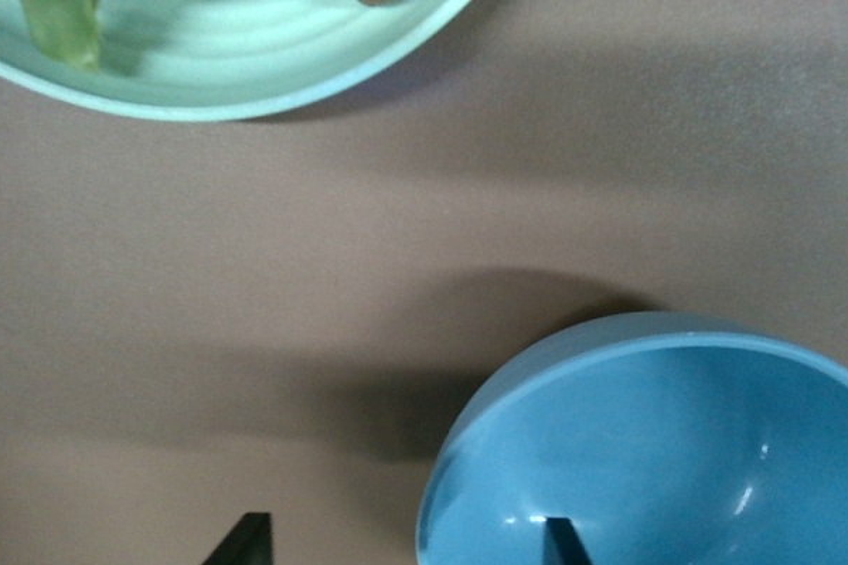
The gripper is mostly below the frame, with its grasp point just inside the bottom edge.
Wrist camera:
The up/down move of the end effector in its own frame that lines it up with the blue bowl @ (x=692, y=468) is 15 mm up.
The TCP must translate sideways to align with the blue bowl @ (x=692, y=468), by 101 mm to the right.
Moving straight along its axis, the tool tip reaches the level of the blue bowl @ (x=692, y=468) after 36 mm.
